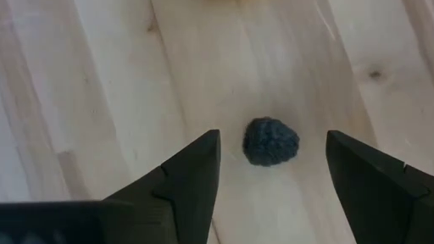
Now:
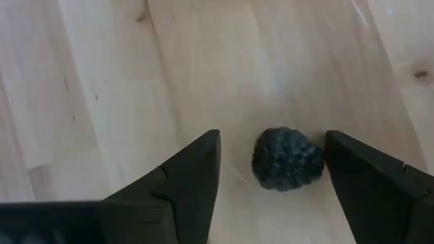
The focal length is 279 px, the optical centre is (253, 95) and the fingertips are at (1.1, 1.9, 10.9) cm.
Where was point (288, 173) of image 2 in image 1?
[270, 152]
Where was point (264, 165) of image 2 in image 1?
[251, 147]
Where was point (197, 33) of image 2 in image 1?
[197, 42]
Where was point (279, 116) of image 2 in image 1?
[263, 108]
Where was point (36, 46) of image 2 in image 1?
[63, 51]
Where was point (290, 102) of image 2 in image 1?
[272, 96]
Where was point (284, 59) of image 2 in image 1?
[268, 62]
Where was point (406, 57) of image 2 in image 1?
[363, 60]
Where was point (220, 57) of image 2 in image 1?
[217, 62]
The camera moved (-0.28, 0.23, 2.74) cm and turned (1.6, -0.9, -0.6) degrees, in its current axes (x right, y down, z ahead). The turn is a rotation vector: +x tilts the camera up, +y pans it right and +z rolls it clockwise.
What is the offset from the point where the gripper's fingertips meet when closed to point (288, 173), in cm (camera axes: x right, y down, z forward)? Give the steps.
In image 1: (270, 152)
Lens distortion: small
Without the rotation = (270, 152) rotated by (-1.6, 0.9, 0.6) degrees = (274, 160)
Disparity in x = 274 - 288 = -14 px
Pixels from centre = 274 - 253 = 21 px
Depth = (focal length * move right - pixels from centre * move ahead) / disparity = (279 * (-0.28) - 21 * 2.74) / (-14) = (-78.12 - 57.54) / (-14) = -135.66 / (-14) = 9.7 cm
Right of the camera = (x - centre x) * depth / focal length = (288 - 253) * 9.7 / 279 = 1.2 cm
Down from the camera = (y - centre y) * depth / focal length = (173 - 95) * 9.7 / 279 = 2.7 cm
Offset = (right, down, depth) - fingertips = (1.2, 2.7, 9.7) - (1.1, 1.9, 10.9) = (0.1, 0.8, -1.2) cm
Between the fingers? yes
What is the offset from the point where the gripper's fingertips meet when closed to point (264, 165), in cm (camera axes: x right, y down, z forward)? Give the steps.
In image 1: (251, 147)
Lens distortion: small
Without the rotation = (251, 147) rotated by (-1.6, 0.9, 0.6) degrees = (255, 155)
Disparity in y = 155 - 165 = -10 px
Pixels from centre = 155 - 95 = 60 px
Depth = (focal length * move down - pixels from centre * move ahead) / disparity = (279 * 0.23 - 60 * 2.74) / (-10) = (64.17 - 164.4) / (-10) = -100.23 / (-10) = 10.0 cm
Right of the camera = (x - centre x) * depth / focal length = (264 - 253) * 10.0 / 279 = 0.4 cm
Down from the camera = (y - centre y) * depth / focal length = (165 - 95) * 10.0 / 279 = 2.5 cm
Offset = (right, down, depth) - fingertips = (0.4, 2.5, 10.0) - (1.1, 1.9, 10.9) = (-0.7, 0.6, -0.9) cm
Between the fingers? yes
